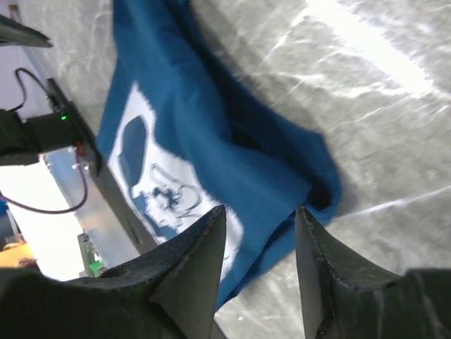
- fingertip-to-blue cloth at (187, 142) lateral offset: 50 millimetres to the left
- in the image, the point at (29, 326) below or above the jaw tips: below
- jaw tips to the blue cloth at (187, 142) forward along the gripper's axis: 72 millimetres
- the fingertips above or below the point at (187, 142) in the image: below
